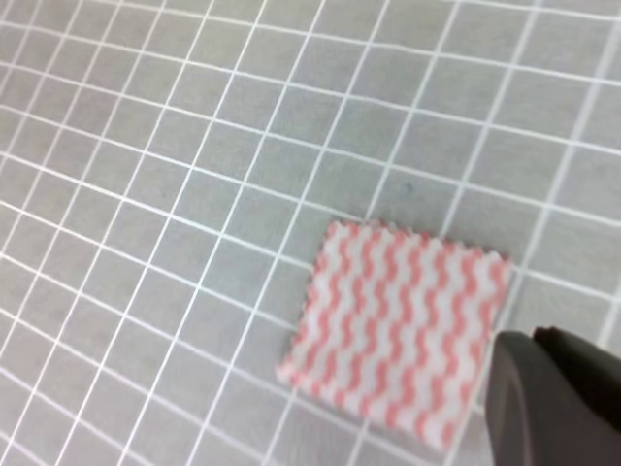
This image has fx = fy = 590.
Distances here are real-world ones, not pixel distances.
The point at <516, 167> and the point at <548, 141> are 2.2 cm apart.
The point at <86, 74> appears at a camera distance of 49.6 cm.
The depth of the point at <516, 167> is 33.0 cm.
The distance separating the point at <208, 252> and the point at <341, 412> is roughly 14.1 cm.
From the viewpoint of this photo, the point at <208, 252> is 40.0 cm away.
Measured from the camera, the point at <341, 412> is 33.1 cm away.
